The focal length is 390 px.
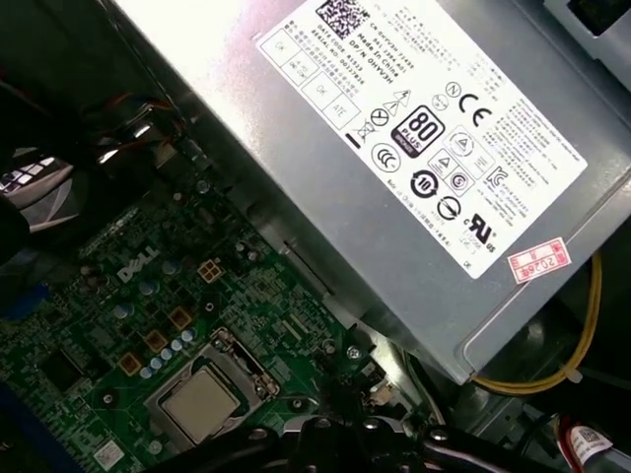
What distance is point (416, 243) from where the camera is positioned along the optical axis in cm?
9.3

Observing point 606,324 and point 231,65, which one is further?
point 606,324

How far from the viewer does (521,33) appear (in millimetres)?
99

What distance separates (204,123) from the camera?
0.122 m

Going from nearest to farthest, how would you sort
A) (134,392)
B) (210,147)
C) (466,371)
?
1. (466,371)
2. (210,147)
3. (134,392)

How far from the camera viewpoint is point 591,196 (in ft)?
0.318

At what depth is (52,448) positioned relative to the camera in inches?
8.21

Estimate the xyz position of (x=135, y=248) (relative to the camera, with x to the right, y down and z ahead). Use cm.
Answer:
(-10.5, 0.4, 22.6)

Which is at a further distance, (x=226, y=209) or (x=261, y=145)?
(x=226, y=209)

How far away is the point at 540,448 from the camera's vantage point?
236 millimetres

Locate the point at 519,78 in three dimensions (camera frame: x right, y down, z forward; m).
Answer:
(0.052, -0.041, 0.098)

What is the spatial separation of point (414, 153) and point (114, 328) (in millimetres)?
201

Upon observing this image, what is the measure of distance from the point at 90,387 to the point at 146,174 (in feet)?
0.408

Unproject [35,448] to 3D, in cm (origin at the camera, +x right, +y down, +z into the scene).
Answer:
(-14.6, 10.9, 20.2)

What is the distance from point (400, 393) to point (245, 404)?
0.090 m

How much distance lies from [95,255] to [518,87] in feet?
0.733

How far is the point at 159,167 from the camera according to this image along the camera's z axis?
0.668 ft

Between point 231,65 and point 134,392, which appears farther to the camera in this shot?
point 134,392

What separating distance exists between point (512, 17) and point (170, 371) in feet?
0.726

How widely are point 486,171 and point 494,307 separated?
0.033m

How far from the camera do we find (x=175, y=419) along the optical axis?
0.214 m

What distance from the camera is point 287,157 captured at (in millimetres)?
92

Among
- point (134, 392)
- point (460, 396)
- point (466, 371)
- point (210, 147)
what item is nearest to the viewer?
point (466, 371)
